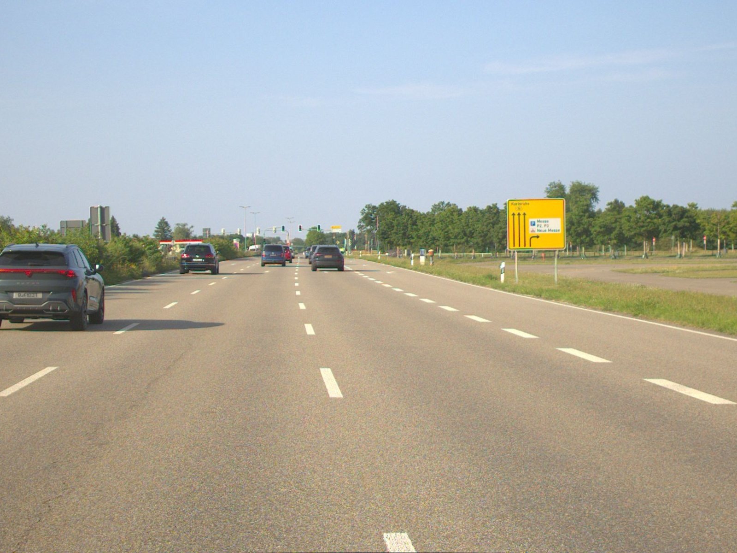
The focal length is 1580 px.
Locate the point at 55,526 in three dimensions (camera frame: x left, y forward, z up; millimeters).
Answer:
(1712, 8616, -1358)

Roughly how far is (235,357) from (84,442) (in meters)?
9.52

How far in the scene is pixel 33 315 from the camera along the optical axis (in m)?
27.4

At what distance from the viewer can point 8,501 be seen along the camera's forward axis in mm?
9506

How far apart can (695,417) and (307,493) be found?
5922 mm

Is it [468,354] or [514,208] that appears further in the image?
[514,208]

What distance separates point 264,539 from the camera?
27.1 ft

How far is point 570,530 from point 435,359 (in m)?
13.3

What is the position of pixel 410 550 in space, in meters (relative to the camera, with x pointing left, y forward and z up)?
(-0.21, 8.05, -1.39)

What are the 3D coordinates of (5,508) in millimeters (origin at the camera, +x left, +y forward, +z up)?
(2126, 9239, -1348)

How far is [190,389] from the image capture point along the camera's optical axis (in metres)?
17.1

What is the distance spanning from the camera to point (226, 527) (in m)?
8.66

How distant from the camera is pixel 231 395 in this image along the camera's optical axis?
16.6 m

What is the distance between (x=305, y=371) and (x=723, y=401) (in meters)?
5.54

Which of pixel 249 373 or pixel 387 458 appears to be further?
pixel 249 373

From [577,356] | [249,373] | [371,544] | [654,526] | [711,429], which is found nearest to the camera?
[371,544]

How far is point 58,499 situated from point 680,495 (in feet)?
12.7

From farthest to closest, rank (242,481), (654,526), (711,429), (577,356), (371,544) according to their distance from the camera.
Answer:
(577,356)
(711,429)
(242,481)
(654,526)
(371,544)

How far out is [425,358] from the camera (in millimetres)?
22028

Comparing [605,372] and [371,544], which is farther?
[605,372]

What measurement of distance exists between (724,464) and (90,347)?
14.2 metres

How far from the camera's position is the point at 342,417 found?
47.4 feet

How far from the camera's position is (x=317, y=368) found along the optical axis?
20.1m
